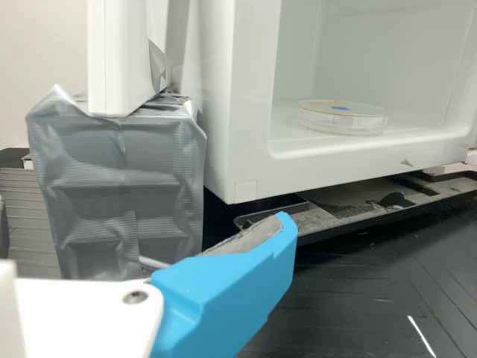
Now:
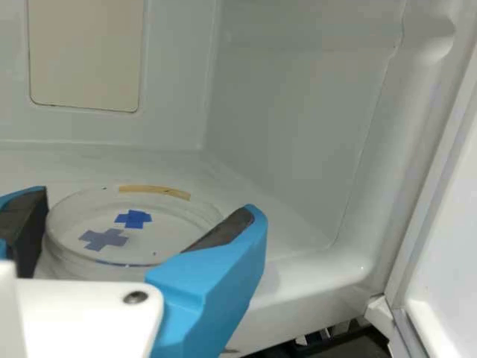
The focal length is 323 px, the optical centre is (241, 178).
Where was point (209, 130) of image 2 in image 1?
[316, 80]
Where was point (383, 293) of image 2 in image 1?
[475, 146]
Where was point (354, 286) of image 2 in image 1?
[462, 138]
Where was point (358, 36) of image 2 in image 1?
out of view
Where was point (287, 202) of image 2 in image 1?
[401, 109]
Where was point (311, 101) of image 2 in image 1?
[417, 41]
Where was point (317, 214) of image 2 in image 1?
[428, 109]
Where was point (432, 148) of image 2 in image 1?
out of view
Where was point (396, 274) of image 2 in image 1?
out of view
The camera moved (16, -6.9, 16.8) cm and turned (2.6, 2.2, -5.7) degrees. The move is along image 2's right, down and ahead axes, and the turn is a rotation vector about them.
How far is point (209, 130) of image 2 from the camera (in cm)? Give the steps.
In image 1: (316, 80)
Lens distortion: small
Corrected for the turn = (316, 80) rotated by (-2.6, -2.2, 5.7) degrees = (311, 104)
Disparity in x = 311 − 209 = 102 px
Pixels from centre = 311 − 241 = 70 px
Depth = (focal length × move right − pixels from centre × move ahead) / disparity = (323 × 16 − 70 × 16.8) / 102 = (5168 − 1176) / 102 = 3992 / 102 = 39.1 cm
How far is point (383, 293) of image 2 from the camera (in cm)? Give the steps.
In image 1: (475, 146)
Lens distortion: small
Corrected for the turn = (475, 146) rotated by (-2.6, -2.2, 5.7) degrees = (457, 183)
Disparity in y = 183 − 293 = -110 px
Pixels from centre = 183 − 178 = 5 px
Depth = (focal length × move down − pixels from centre × move ahead) / disparity = (323 × (-6.9) − 5 × 16.8) / (-110) = (-2228.7 − 84) / (-110) = -2312.7 / (-110) = 21.0 cm
